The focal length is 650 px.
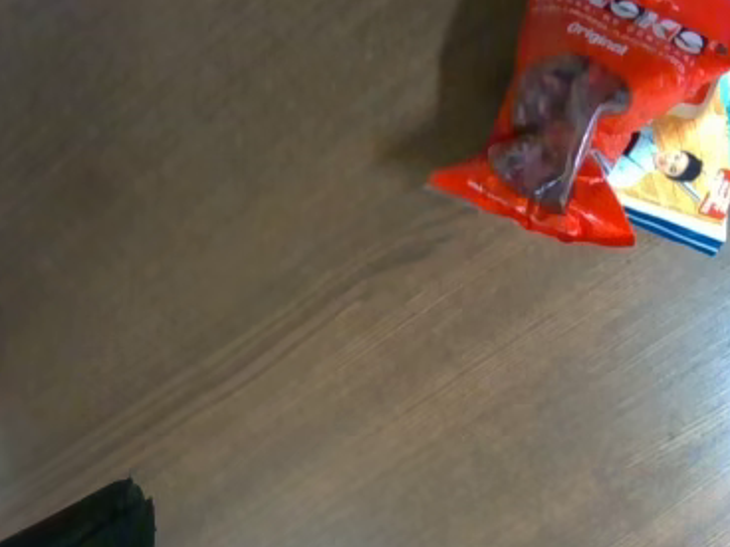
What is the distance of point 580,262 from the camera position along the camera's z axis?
1.231 ft

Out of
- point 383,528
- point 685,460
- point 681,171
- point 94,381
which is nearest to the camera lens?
point 681,171

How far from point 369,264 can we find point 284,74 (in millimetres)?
125

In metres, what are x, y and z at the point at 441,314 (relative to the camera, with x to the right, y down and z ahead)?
(0.048, 0.025, 0.394)

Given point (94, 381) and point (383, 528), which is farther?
point (94, 381)

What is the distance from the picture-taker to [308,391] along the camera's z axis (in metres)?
0.41

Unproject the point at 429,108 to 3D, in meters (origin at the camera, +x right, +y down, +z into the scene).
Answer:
(0.040, -0.099, 0.384)

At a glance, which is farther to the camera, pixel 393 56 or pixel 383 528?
pixel 383 528

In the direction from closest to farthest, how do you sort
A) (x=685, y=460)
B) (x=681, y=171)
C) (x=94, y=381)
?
(x=681, y=171) < (x=685, y=460) < (x=94, y=381)

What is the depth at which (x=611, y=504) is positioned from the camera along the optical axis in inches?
15.15

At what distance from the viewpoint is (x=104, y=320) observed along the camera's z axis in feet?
1.43

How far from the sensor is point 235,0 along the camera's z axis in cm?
40.1

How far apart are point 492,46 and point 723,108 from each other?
0.13 meters

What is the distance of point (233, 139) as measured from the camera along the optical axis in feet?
1.34

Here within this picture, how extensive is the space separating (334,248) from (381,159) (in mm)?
62

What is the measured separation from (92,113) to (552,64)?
284mm

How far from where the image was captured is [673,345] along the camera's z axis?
14.52 inches

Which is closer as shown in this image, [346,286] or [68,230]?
[346,286]

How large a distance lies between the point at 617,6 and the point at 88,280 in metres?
0.35

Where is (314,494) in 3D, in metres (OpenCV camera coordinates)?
(-0.031, 0.143, 0.421)

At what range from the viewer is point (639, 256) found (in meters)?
0.37

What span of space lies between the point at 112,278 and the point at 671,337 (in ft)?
1.15

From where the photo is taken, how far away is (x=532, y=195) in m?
0.31
